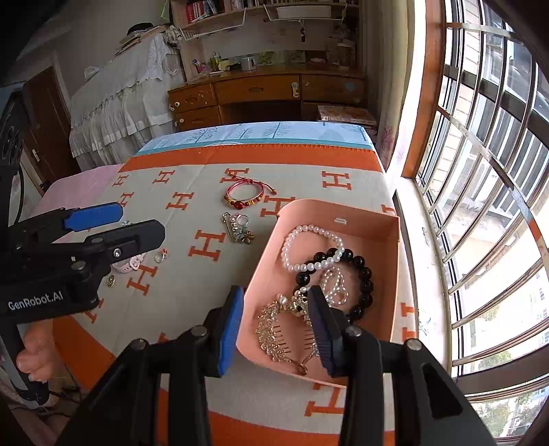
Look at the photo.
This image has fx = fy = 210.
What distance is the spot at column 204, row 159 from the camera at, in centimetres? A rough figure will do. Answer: ~41 centimetres
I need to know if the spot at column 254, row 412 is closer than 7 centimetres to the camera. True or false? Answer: false
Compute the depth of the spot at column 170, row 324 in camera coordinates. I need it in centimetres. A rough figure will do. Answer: ~20 centimetres
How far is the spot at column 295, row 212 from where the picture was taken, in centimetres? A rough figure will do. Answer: ~24 centimetres
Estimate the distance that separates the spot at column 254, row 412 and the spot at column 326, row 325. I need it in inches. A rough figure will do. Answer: ~6 inches
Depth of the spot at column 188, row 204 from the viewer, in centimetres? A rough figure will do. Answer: ~32 centimetres
